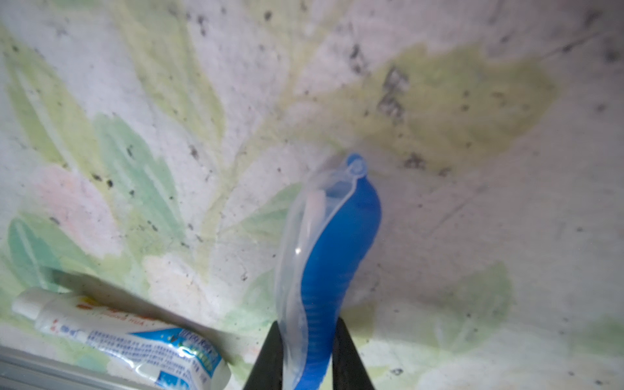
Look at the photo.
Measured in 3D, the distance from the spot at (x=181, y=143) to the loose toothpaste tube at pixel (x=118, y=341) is 9.2 cm.
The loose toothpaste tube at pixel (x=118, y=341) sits 9.7 cm from the camera.
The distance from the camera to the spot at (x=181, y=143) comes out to 6.9 cm.
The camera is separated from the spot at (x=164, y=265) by 9.5 cm.
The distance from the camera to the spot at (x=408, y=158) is 6.2 cm.
